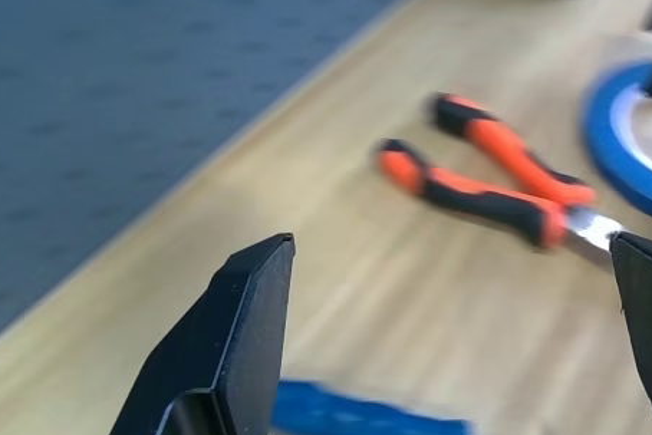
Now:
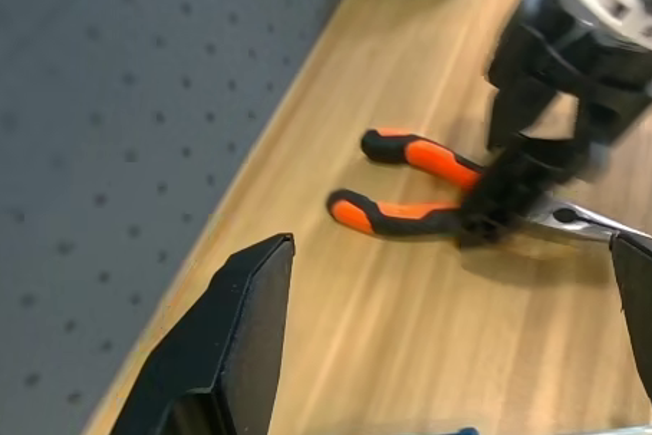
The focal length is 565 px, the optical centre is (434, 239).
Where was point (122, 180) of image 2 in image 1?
[184, 47]
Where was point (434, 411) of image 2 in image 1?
[431, 390]
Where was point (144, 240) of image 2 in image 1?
[183, 119]
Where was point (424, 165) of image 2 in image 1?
[489, 143]
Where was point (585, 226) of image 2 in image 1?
hidden
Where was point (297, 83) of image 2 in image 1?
[380, 27]
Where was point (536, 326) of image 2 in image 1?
[559, 339]
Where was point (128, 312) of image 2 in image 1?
[141, 187]
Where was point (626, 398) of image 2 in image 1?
out of view
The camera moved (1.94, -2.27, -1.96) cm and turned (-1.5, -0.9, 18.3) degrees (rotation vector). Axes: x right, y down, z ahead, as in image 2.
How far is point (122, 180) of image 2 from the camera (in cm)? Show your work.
In image 1: (184, 47)
Lens distortion: small
Corrected for the turn = (184, 47) rotated by (1.5, 0.9, -18.3) degrees = (143, 119)
Parallax in y = 119 − 180 = -61 px
Pixels from centre = 119 − 239 = -120 px
Depth = (focal length × move down − pixels from centre × move ahead) / parallax = (565 × (-2.27) − (-120) × (-1.96)) / (-61) = (-1282.55 − 235.2) / (-61) = -1517.75 / (-61) = 24.9 cm
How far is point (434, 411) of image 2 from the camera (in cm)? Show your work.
In image 1: (431, 390)
Lens distortion: small
Corrected for the turn = (431, 390) rotated by (1.5, 0.9, -18.3) degrees = (485, 367)
Parallax in x = 485 − 434 = 51 px
Pixels from centre = 485 − 434 = 51 px
Depth = (focal length × move right − pixels from centre × move ahead) / parallax = (565 × 1.94 − 51 × (-1.96)) / 51 = (1096.1 − (-99.96)) / 51 = 1196.06 / 51 = 23.5 cm
